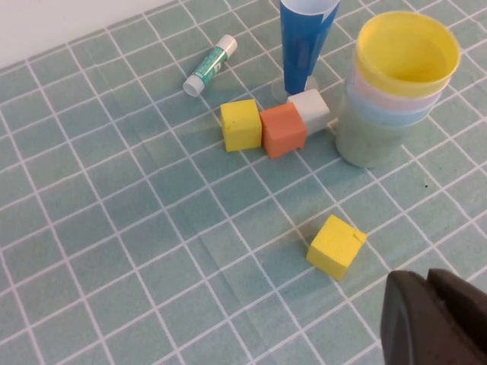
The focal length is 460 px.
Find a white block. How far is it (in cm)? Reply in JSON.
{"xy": [310, 104], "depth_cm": 45.9}
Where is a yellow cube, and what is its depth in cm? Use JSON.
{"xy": [337, 243], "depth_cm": 38.1}
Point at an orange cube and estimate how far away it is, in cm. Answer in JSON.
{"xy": [284, 131], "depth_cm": 43.6}
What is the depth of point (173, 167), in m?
0.457
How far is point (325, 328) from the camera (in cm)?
38.4
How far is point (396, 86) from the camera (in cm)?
34.0
